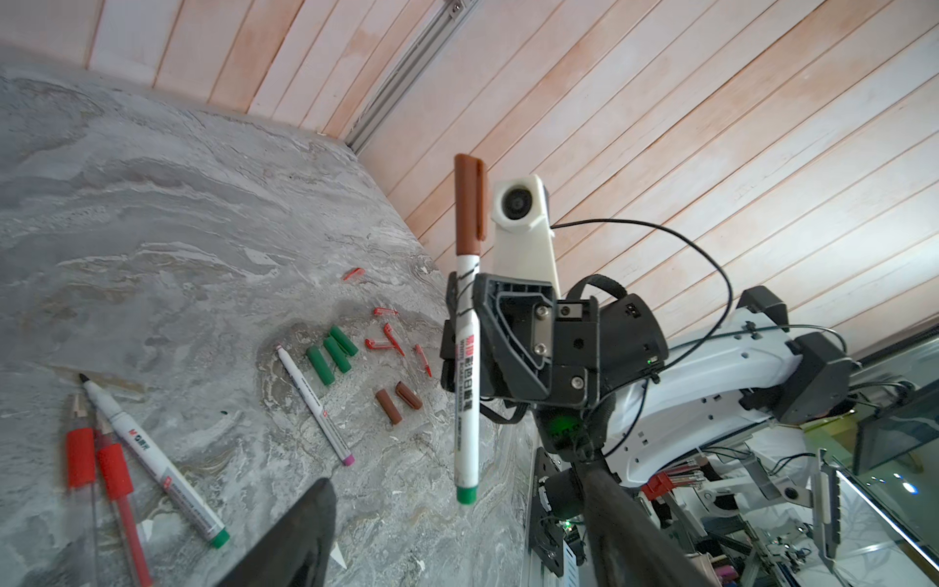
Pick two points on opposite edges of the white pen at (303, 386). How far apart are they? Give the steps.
Real size ≈ 12.8 cm
Edge pixels: (277, 345), (351, 464)
Apparent size = √((351 - 277)² + (464 - 345)²) = 140 px
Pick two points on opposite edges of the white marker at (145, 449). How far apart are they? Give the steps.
Real size ≈ 13.5 cm
Edge pixels: (81, 373), (224, 543)
Apparent size = √((224 - 81)² + (543 - 373)²) = 222 px
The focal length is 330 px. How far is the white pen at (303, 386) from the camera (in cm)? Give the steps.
Depth = focal length · real size / apparent size = 330 · 12.8 / 140 = 30.2 cm
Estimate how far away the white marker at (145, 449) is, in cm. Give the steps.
Depth = focal length · real size / apparent size = 330 · 13.5 / 222 = 20.1 cm
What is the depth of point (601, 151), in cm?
66.2
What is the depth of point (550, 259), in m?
0.221
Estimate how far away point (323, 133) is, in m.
0.687
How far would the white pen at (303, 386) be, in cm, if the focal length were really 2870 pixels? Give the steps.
Depth = focal length · real size / apparent size = 2870 · 12.8 / 140 = 262.4 cm
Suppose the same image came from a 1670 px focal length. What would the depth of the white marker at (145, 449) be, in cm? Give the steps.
Depth = focal length · real size / apparent size = 1670 · 13.5 / 222 = 101.6 cm
